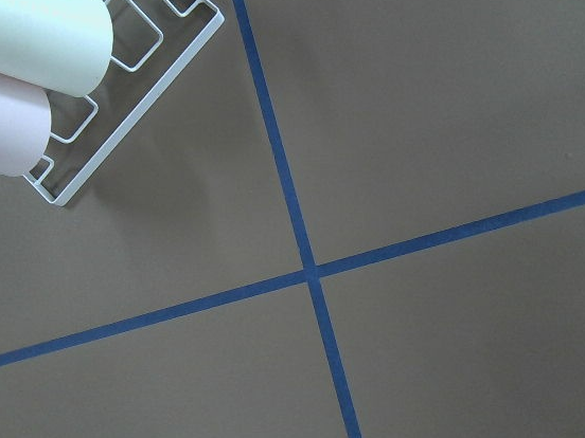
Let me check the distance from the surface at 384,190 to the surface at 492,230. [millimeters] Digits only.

84

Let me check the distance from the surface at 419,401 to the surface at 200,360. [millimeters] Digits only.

172

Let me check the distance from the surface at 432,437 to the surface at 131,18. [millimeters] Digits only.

433

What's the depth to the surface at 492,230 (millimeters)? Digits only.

366

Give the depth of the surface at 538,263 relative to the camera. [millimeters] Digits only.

356

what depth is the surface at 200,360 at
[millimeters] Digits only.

397

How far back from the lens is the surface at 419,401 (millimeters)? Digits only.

359

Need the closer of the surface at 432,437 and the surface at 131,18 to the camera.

surface at 432,437

